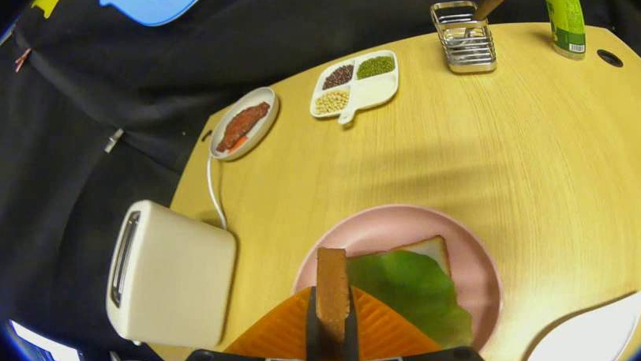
pixel (297,91) z distance from camera	534 mm
less depth (pixel (129,207) vs pixel (402,156))	pixel (402,156)
depth excess of pixel (124,203) over pixel (515,39)	476 mm
